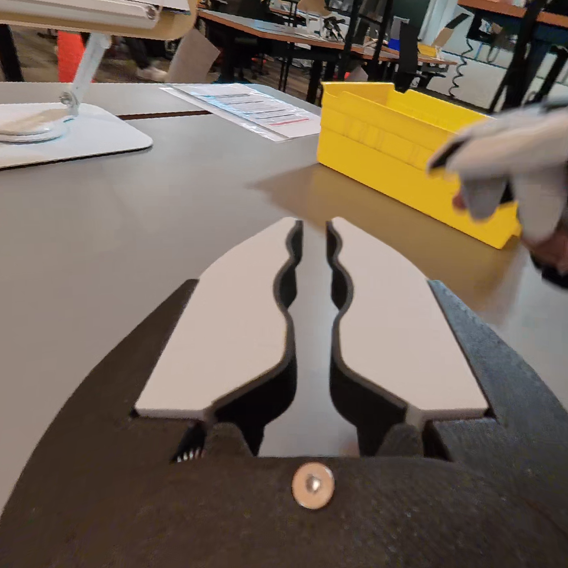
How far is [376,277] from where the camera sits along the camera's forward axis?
94mm

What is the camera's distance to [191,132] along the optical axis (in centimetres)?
48.8

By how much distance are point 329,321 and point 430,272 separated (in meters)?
0.130

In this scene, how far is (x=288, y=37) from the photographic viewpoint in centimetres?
204.2

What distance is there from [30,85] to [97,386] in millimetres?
632

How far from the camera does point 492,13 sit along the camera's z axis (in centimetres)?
125.6

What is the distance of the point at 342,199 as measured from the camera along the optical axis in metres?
0.405

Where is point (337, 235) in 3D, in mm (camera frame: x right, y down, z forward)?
(18, -17, 112)

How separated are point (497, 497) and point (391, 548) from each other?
0.055 feet

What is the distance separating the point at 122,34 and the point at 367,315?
0.394m

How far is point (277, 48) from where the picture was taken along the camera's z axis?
2.203 metres

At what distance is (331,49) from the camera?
259.9 cm

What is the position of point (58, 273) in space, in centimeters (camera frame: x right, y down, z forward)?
(-14.6, -1.0, 24.8)

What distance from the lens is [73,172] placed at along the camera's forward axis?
0.351m

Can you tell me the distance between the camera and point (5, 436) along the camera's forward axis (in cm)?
17.2

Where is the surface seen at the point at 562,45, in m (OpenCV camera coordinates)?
(1.093, -0.934, 1.158)

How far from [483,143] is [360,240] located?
9.9 centimetres
